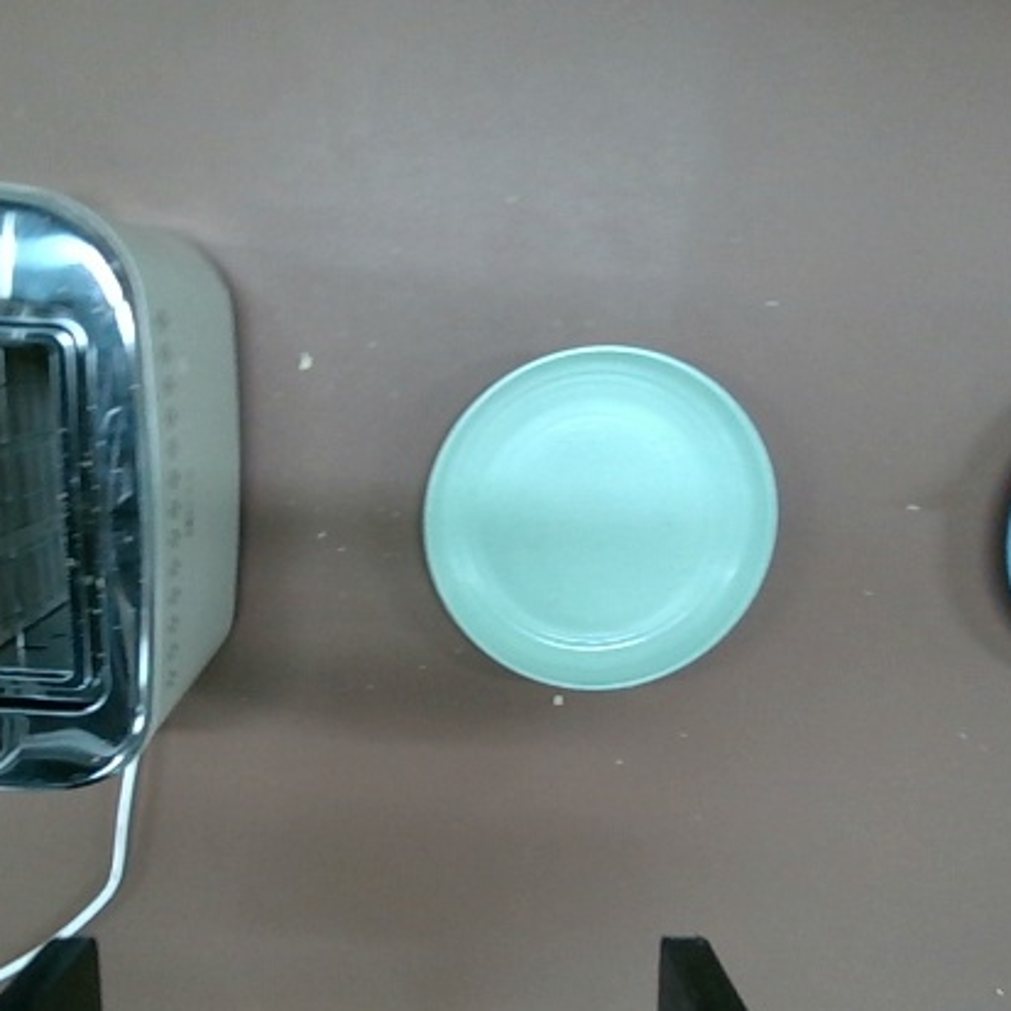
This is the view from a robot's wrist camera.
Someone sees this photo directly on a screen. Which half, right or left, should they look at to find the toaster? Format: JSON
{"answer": "left"}
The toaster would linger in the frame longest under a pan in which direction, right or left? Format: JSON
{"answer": "left"}
